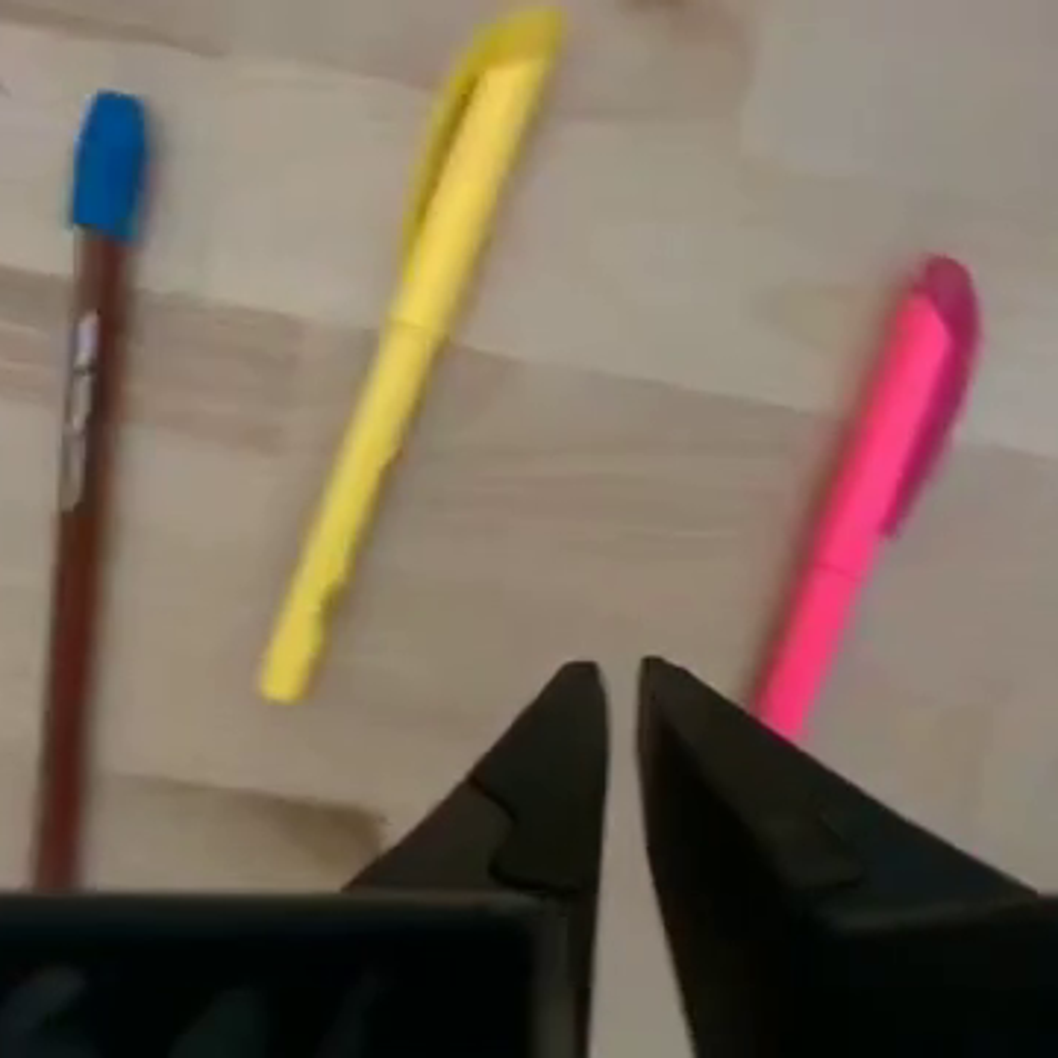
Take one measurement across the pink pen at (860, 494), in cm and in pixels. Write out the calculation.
True span ≈ 1.7 cm
Edges: (826, 481), (908, 514)
Span in the image = sqrt((908 - 826)^2 + (514 - 481)^2) = 88 px
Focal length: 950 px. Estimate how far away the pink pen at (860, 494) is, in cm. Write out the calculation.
Distance = focal length * true span / span in the image = 950 * 1.7 / 88 = 18.4 cm
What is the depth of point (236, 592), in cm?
18.6
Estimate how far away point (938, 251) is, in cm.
19.5
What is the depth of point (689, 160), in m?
0.189
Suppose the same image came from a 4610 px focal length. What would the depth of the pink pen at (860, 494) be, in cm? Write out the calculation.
Distance = focal length * true span / span in the image = 4610 * 1.7 / 88 = 89.1 cm
